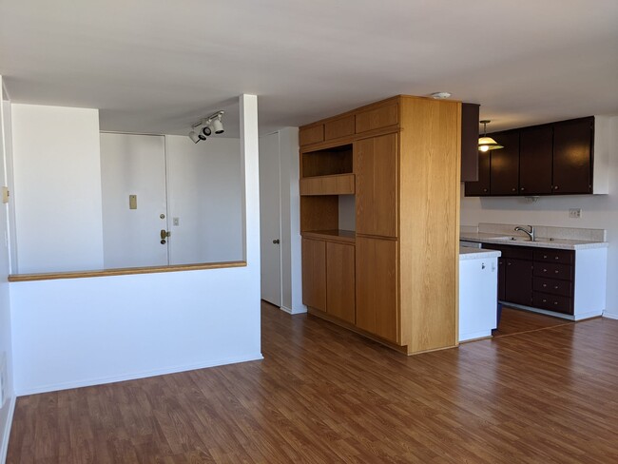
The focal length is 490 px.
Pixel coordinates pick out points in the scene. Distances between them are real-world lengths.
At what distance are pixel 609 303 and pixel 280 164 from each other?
4147 millimetres

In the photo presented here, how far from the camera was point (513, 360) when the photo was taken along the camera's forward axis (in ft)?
13.7

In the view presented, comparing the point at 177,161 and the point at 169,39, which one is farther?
the point at 177,161

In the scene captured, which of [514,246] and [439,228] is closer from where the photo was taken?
[439,228]

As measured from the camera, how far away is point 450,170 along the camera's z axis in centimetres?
438

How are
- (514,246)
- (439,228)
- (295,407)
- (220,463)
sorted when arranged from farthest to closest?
1. (514,246)
2. (439,228)
3. (295,407)
4. (220,463)

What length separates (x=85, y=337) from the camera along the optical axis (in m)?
3.72

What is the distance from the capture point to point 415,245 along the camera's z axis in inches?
167

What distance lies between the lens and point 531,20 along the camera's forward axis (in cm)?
247

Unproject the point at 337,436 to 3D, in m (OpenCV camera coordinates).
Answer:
(0.16, 1.20, 2.89)

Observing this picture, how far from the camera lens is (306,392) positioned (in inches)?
140

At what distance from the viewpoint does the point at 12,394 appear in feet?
11.1

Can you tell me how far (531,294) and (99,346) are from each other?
4705 mm

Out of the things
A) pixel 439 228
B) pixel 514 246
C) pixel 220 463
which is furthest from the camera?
pixel 514 246

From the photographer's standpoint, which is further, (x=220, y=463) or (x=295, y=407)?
(x=295, y=407)

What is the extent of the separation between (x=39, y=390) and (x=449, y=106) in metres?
3.98

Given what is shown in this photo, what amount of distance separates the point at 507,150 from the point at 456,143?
229 centimetres

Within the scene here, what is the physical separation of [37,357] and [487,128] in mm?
5379

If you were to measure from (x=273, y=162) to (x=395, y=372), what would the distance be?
10.6ft

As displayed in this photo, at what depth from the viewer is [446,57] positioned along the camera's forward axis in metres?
3.07

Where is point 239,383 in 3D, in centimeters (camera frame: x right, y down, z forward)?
(-53, 115, 375)

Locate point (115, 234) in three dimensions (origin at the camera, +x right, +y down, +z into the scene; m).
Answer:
(-2.42, 0.03, 6.18)

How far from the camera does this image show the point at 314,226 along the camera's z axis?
6008 mm
